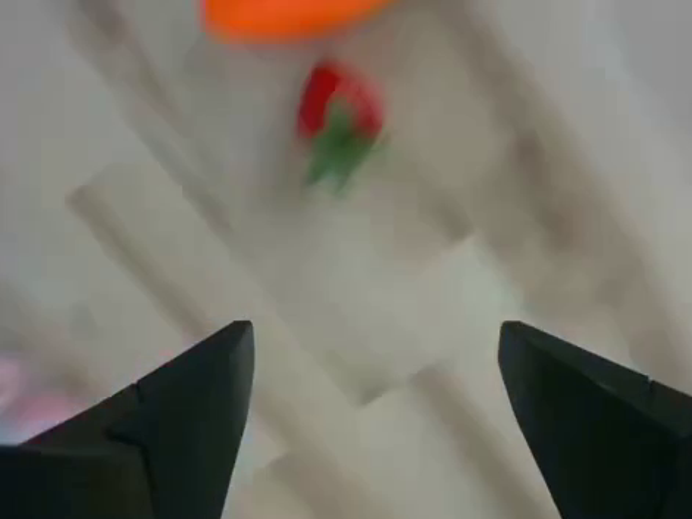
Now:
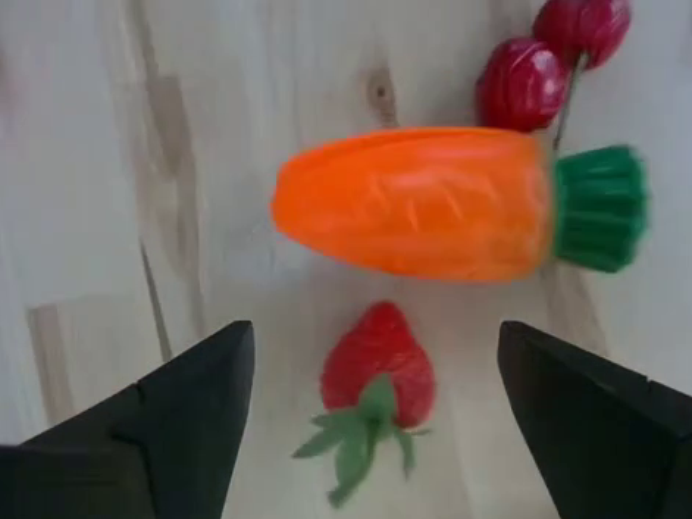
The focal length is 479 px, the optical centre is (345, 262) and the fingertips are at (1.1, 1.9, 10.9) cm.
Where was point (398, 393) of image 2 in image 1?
[353, 106]
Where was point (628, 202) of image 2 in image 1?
out of view
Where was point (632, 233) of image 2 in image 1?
out of view
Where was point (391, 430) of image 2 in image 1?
[363, 147]
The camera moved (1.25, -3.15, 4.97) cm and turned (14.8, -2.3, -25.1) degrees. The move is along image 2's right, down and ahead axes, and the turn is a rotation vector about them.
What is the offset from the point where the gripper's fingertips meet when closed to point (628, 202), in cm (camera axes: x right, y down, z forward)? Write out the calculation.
Same point in image 1: out of view, so can't triangulate
Depth by eye ~ 11.8 cm
Right of the camera = (x - centre x) * depth / focal length = (628 - 345) * 11.8 / 479 = 7.0 cm
Down from the camera = (y - centre y) * depth / focal length = (202 - 262) * 11.8 / 479 = -1.5 cm
Offset = (right, down, depth) - fingertips = (7.0, -1.5, 11.8) - (1.1, 1.9, 10.9) = (5.9, -3.4, 0.9) cm
Between the fingers? no
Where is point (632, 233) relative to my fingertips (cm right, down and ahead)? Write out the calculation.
Same point in image 1: out of view, so can't triangulate
Depth by eye ~ 11.9 cm
Right of the camera = (x - centre x) * depth / focal length = (632 - 345) * 11.9 / 479 = 7.1 cm
Down from the camera = (y - centre y) * depth / focal length = (233 - 262) * 11.9 / 479 = -0.7 cm
Offset = (right, down, depth) - fingertips = (7.1, -0.7, 11.9) - (1.1, 1.9, 10.9) = (6.0, -2.6, 1.0) cm
Between the fingers? no
